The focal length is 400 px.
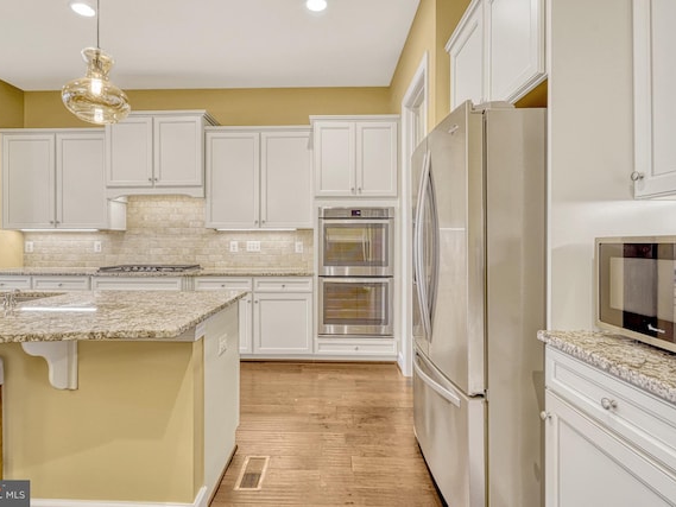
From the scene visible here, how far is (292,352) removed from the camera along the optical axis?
13.1ft

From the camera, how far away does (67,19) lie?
312cm

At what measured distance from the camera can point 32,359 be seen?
164 centimetres

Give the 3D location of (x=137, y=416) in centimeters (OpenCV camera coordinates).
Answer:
(-84, 68, 164)

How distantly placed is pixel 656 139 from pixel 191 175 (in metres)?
3.78

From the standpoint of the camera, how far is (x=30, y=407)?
1.64m

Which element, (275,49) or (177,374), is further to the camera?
(275,49)

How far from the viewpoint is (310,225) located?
4170 millimetres

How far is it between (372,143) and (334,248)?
111cm

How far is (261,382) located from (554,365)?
8.50 feet

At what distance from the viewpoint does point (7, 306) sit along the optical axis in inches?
66.0

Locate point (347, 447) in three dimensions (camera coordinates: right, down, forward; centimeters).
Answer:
(5, 115, 237)

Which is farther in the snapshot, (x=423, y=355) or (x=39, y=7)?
(x=39, y=7)

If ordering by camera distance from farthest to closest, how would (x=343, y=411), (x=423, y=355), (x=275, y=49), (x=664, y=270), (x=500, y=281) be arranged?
1. (x=275, y=49)
2. (x=343, y=411)
3. (x=423, y=355)
4. (x=500, y=281)
5. (x=664, y=270)

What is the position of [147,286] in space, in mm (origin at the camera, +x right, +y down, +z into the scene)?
(-1860, 325, 3855)

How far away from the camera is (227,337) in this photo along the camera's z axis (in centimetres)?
214

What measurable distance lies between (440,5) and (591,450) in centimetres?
258

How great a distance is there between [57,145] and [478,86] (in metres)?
4.27

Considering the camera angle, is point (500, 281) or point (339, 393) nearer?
point (500, 281)

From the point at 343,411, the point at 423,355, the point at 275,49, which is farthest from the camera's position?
the point at 275,49

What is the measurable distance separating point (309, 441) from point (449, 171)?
5.89 ft

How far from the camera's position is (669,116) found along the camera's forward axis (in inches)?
48.9

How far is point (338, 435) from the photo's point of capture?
2.51 metres
